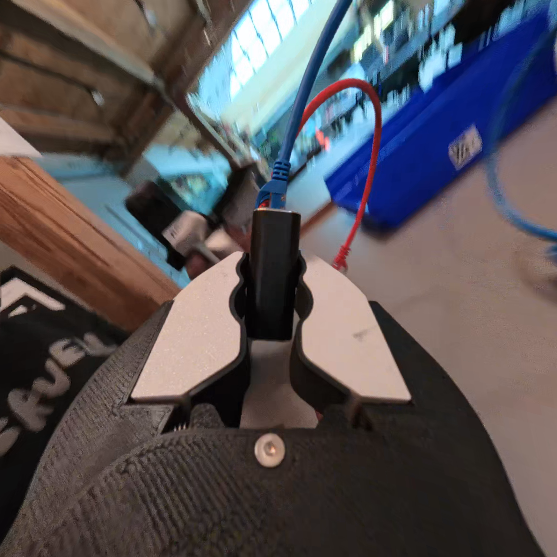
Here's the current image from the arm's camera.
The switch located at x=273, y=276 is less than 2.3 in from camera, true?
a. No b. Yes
a.
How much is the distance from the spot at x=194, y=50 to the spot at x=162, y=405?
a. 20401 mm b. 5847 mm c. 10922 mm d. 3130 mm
b.
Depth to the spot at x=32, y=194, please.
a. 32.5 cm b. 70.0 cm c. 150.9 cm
b.
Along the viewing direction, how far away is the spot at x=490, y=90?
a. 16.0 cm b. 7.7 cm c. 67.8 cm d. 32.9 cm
d.
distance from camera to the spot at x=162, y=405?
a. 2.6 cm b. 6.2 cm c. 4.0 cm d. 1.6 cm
b.
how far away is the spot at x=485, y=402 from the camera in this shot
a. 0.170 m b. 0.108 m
a.
